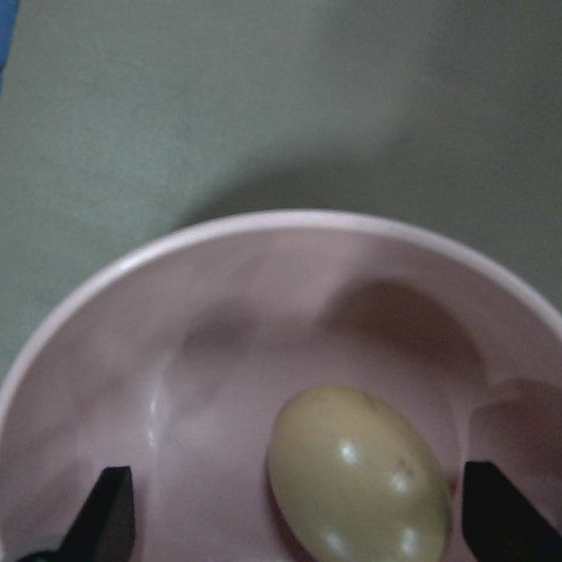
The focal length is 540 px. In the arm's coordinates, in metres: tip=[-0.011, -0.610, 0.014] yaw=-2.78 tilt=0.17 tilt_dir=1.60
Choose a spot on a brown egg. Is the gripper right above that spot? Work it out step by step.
Brown egg: at (358, 482)
Spot straight below the gripper: (293, 477)
Error right in the picture ≈ 0.015 m
Error up in the picture ≈ 0.015 m
Picture right, in the arm's axes = (cos(yaw), sin(yaw)) = (cos(-2.78), sin(-2.78)) = (-0.935, -0.354)
Picture up, in the arm's axes = (-sin(yaw), cos(yaw)) = (0.354, -0.935)
Move = error right × picture right + error up × picture up = 0.015 × (-0.935, -0.354) + 0.015 × (0.354, -0.935) = (-0.009, -0.019) m
New position = tip + move = (-0.011, -0.610) + (-0.009, -0.019) = (-0.020, -0.629) m
Distance to move = √((-0.009)² + (-0.019)²) = 0.021 m
Lined up (within 0.02 m)? 0.021 ≥ 0.02, so no
